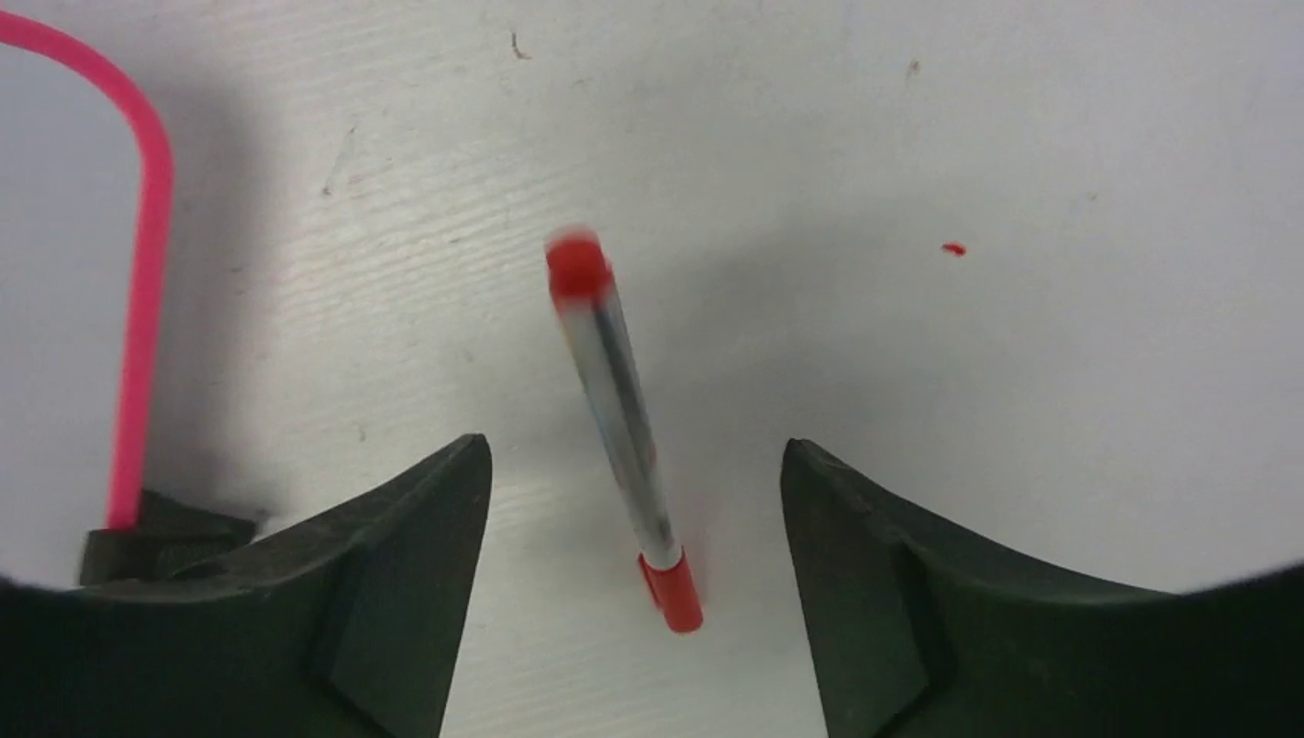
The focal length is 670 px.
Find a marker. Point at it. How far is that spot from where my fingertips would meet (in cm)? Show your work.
Where the fingertips would meet: at (633, 450), depth ≈ 14.9 cm
Marker: at (582, 280), depth ≈ 18.4 cm
Ahead = object depth - fingertip depth = 18.4 - 14.9 = 3.5 cm
Right of the fingertips ≈ -1.5 cm
Down from the fingertips ≈ -4.2 cm
Straight-line distance = √(ahead² + right² + down²) = √(3.5² + (-1.5)² + (-4.2)²) = 5.7 cm
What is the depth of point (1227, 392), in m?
0.209
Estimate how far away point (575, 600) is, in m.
0.199
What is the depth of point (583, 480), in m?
0.194
